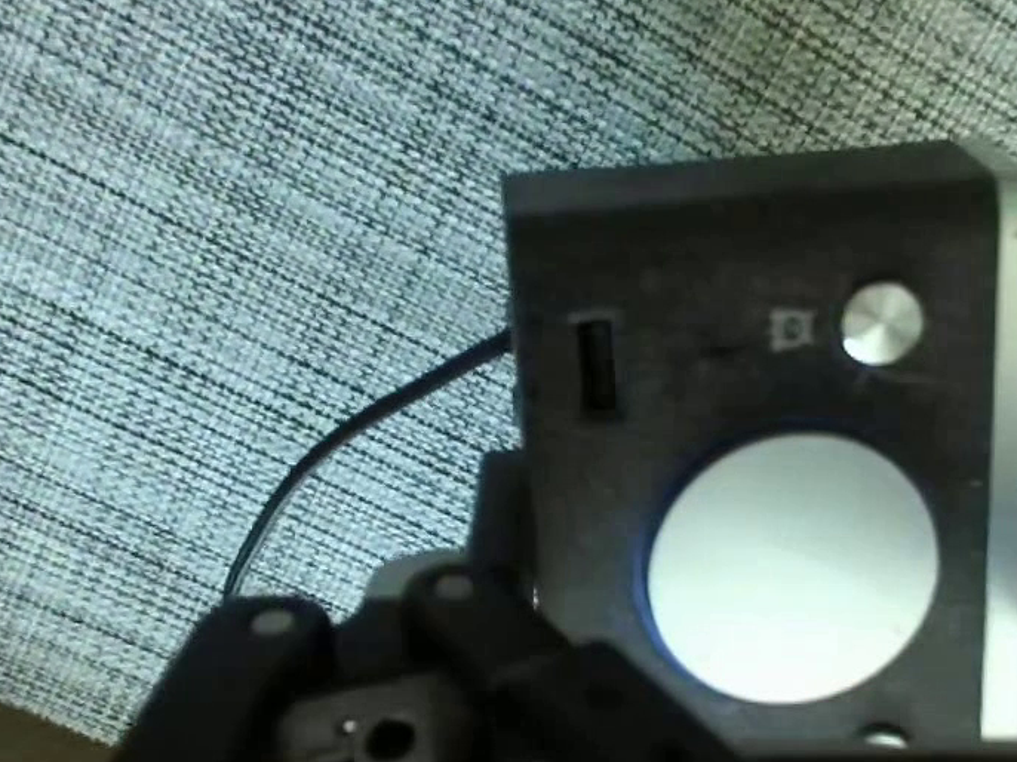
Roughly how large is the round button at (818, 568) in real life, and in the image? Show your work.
True span ≈ 3.8 cm
Edge pixels: (648, 568), (937, 568)
Span in the image = 937 - 648 = 289 px
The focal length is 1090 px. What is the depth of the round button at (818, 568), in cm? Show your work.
Distance = focal length * true span / span in the image = 1090 * 3.8 / 289 = 14.3 cm
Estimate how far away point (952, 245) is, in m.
0.134
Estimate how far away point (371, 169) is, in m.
0.223
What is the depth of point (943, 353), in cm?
13.7
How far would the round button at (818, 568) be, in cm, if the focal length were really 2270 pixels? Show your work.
Distance = focal length * true span / span in the image = 2270 * 3.8 / 289 = 29.8 cm
